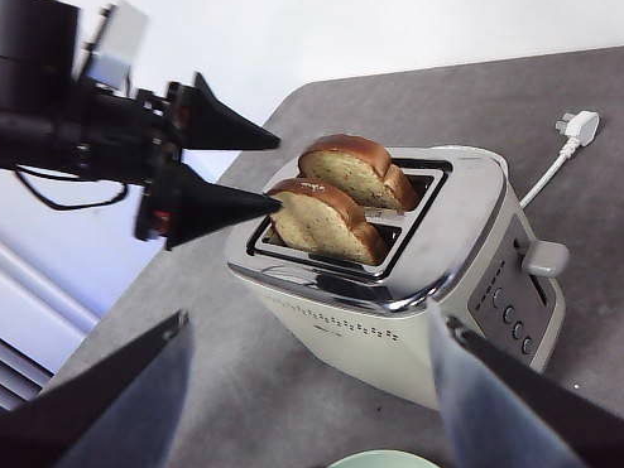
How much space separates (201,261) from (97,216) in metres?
0.804

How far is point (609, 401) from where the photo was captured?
444 mm

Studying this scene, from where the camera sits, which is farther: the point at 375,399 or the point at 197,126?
the point at 375,399

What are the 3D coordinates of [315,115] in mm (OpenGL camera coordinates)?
(6, 218, -1037)

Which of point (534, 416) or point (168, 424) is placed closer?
point (534, 416)

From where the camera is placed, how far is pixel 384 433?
1.747 ft

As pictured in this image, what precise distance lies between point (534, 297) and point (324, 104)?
0.688m

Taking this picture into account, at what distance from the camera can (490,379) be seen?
99mm

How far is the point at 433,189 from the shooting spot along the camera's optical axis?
427 millimetres

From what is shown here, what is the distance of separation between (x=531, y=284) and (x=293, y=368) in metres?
0.304

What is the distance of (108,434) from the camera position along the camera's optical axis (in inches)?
3.45

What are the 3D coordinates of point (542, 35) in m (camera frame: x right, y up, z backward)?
(0.314, 0.271, -0.771)

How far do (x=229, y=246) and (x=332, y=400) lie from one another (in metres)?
0.195

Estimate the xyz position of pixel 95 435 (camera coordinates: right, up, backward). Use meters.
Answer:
(-0.031, -0.029, -0.083)

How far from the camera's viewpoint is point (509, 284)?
412mm

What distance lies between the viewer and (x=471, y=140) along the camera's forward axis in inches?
29.18

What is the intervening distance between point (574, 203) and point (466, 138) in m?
0.203

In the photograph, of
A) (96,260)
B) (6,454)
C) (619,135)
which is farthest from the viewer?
(96,260)

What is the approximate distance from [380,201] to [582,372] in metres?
0.216

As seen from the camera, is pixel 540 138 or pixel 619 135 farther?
pixel 540 138

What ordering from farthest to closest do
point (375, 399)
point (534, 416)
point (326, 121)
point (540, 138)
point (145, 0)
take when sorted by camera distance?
point (145, 0)
point (326, 121)
point (540, 138)
point (375, 399)
point (534, 416)

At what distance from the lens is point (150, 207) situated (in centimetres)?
36.3

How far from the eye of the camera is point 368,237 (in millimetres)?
428
